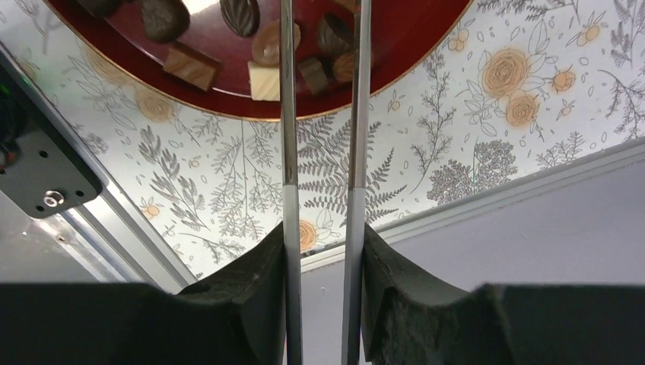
[request] If a marble started at the chocolate at <169, 15> and rolled straight toward the right edge of the photo, would it cross the photo's centre line? Answer in JSON.
[reply] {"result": "yes"}
[request] When packing items in order from the camera's right side to its left side, would the gripper be packed after the chocolate at <169, 15>? Answer in JSON.
[reply] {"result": "no"}
